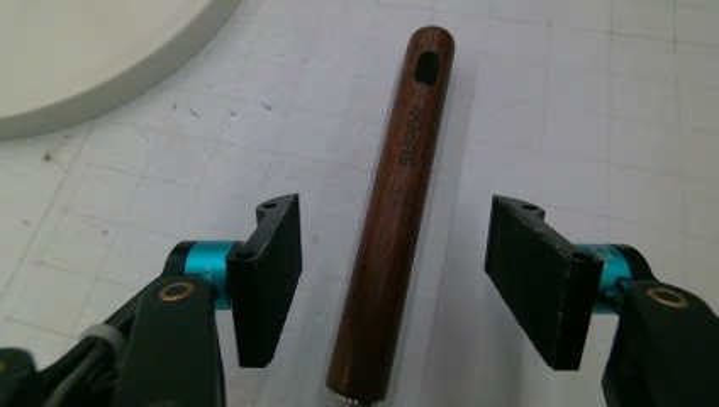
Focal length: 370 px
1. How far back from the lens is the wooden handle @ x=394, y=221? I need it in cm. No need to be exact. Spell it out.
Eleven centimetres
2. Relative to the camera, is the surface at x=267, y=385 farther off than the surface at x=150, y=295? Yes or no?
Yes
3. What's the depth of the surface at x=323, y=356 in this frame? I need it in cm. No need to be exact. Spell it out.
Twelve centimetres
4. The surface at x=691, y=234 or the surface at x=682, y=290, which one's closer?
The surface at x=682, y=290
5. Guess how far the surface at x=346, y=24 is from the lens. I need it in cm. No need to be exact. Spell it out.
Sixteen centimetres
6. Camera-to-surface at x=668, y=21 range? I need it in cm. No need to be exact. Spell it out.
Fifteen centimetres
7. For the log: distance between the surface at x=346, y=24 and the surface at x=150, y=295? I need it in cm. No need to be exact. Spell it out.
Fourteen centimetres
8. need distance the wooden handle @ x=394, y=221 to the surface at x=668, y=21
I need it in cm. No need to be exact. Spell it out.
Fifteen centimetres
